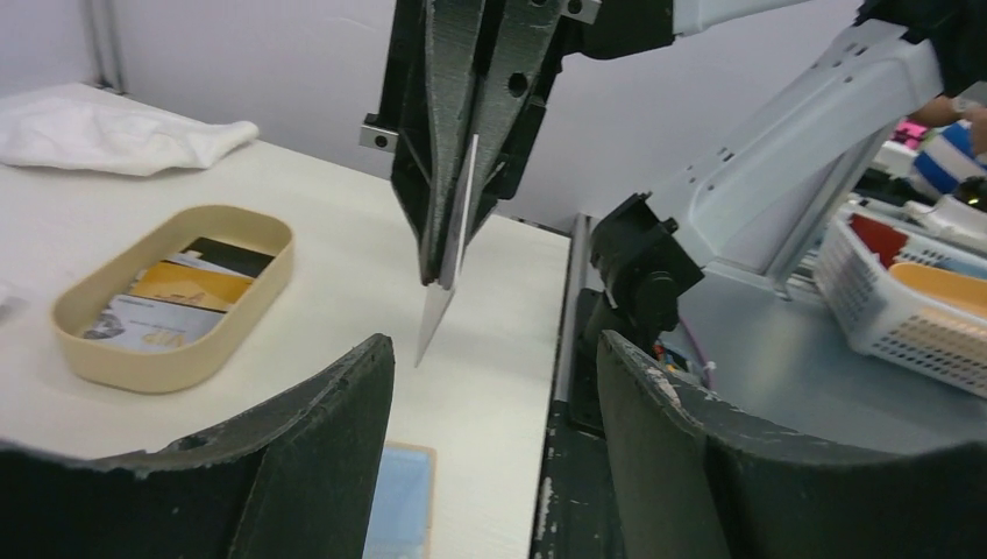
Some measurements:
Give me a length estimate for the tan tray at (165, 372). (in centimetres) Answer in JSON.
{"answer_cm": 18.8}
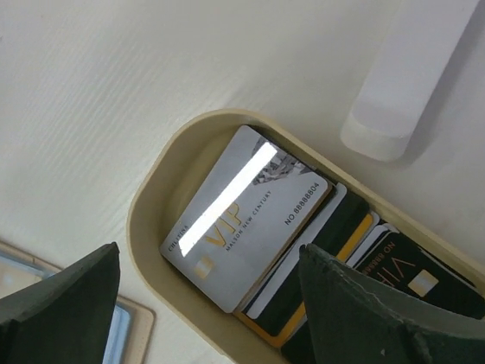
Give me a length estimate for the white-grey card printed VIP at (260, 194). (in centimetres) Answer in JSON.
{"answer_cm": 8.5}
